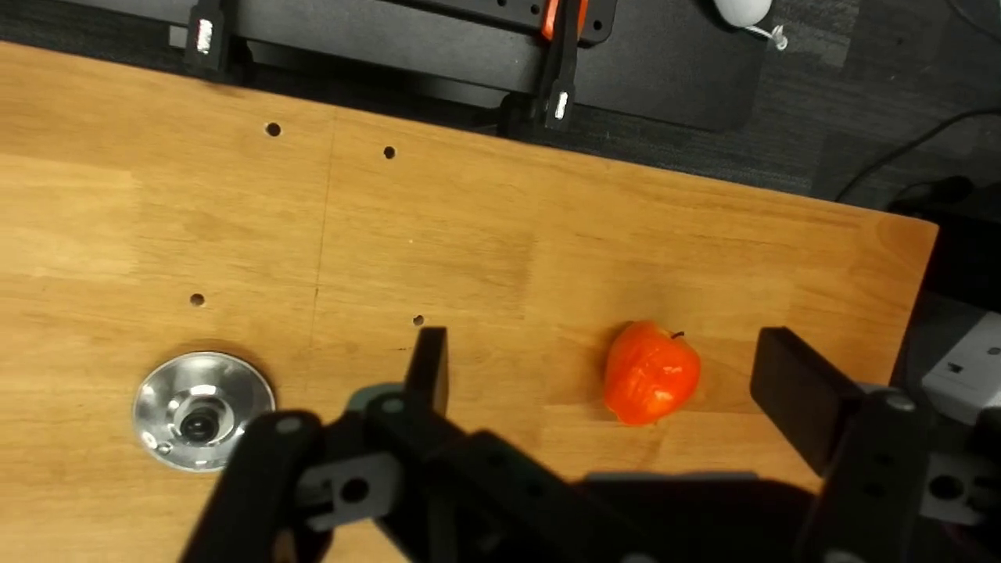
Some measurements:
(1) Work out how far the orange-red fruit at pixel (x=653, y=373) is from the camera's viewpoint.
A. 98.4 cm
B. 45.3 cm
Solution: B
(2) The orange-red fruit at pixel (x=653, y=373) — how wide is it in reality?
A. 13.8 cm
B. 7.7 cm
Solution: B
